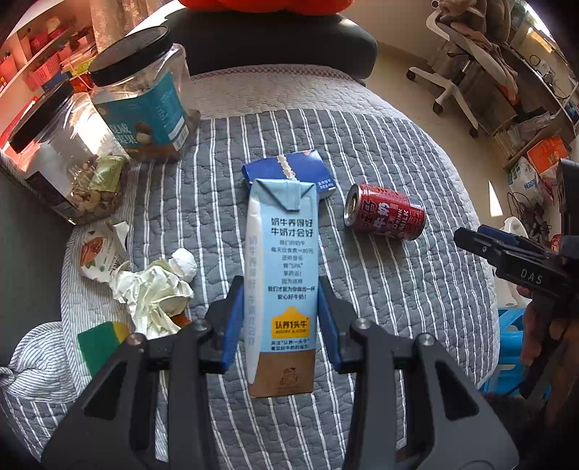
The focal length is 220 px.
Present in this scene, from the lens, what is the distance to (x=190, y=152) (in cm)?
26.0

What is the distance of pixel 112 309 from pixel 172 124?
0.215 metres

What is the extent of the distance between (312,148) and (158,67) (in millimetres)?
211

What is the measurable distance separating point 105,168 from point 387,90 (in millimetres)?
1158

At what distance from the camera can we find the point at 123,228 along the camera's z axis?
0.609ft

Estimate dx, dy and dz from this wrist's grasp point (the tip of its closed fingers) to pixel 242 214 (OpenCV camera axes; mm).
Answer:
(-40, -49, 110)

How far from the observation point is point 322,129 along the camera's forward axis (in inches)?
11.44

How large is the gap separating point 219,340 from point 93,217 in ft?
0.842

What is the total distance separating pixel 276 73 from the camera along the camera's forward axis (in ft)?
1.107

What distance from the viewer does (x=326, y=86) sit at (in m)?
0.337

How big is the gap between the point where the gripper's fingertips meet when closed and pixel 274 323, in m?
0.032

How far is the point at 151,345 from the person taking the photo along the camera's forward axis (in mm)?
68

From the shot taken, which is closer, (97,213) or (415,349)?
(415,349)

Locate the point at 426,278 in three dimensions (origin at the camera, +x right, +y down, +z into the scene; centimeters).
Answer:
(19.1, 6.6, 23.8)

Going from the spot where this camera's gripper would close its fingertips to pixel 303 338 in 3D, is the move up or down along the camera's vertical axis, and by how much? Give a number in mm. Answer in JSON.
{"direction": "down", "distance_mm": 21}

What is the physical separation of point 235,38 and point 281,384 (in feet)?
1.550

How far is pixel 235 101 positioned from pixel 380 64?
49.70 inches

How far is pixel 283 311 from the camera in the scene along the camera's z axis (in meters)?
0.103

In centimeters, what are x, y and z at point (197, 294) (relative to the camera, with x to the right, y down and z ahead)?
(-8.2, 6.7, 20.4)

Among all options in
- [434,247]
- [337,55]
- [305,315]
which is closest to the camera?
[305,315]

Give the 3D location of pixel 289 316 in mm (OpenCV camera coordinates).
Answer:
(5, 44, 103)

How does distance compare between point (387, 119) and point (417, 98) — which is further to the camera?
point (417, 98)

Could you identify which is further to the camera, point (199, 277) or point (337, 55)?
point (337, 55)

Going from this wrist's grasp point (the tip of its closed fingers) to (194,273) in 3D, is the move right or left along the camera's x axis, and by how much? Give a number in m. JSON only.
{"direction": "left", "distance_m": 0.080}

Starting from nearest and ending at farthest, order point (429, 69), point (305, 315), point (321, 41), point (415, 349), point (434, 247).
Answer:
point (415, 349), point (305, 315), point (434, 247), point (321, 41), point (429, 69)

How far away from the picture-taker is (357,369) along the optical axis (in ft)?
0.216

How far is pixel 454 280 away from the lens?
239 millimetres
